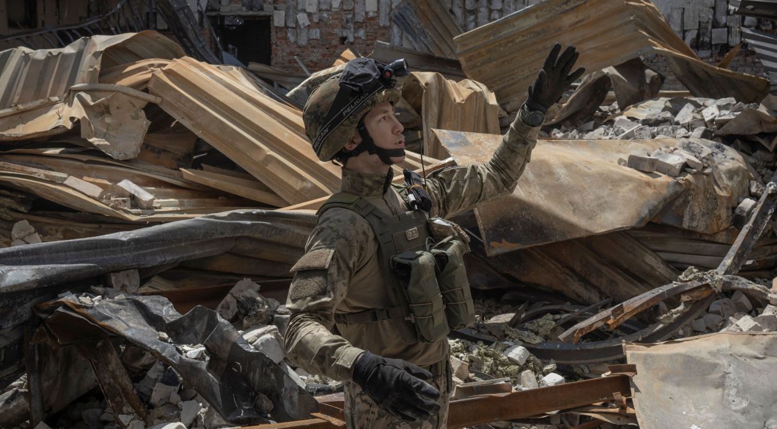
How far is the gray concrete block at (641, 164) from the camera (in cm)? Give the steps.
Edges: (626, 160), (655, 166)
True size ~ 21.2 cm
Size in the image = sqrt((655 - 626)**2 + (166 - 160)**2) = 30 px
Focal length ~ 750 px
Depth = focal length * true size / size in the image = 750 * 21.2 / 30 = 530.0 cm
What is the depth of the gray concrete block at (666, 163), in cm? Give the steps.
Edges: (650, 156), (682, 168)
True size ~ 24.2 cm
Size in the image = sqrt((682 - 650)**2 + (168 - 156)**2) = 34 px
Depth = focal length * true size / size in the image = 750 * 24.2 / 34 = 533.8 cm
